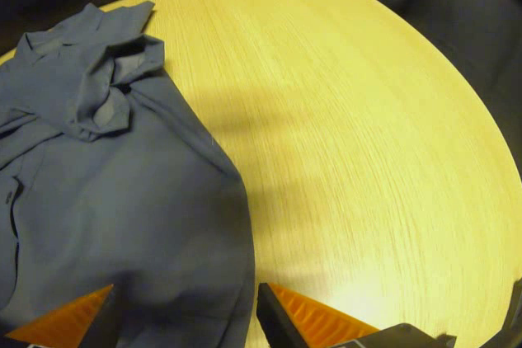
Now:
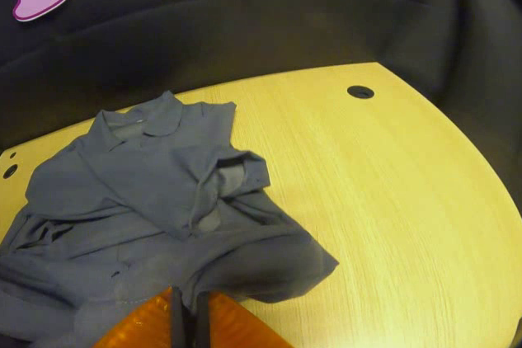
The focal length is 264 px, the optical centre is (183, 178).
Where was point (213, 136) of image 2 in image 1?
[123, 31]
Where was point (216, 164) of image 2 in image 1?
[107, 51]
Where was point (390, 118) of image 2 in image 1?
[336, 13]
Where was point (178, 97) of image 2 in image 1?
[102, 8]
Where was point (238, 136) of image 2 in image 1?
[152, 34]
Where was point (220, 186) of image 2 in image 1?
[114, 74]
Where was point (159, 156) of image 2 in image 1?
[71, 64]
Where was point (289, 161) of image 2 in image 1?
[201, 50]
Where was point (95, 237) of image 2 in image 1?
[6, 153]
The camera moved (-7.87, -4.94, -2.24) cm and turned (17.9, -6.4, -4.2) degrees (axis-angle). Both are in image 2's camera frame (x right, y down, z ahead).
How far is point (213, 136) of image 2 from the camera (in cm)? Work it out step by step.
Same point in image 1: (123, 31)
Lens distortion: too large to triangulate
Estimated depth: about 40.2 cm
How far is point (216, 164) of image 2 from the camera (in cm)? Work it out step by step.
Same point in image 1: (107, 51)
Lens distortion: too large to triangulate
Estimated depth: about 31.4 cm
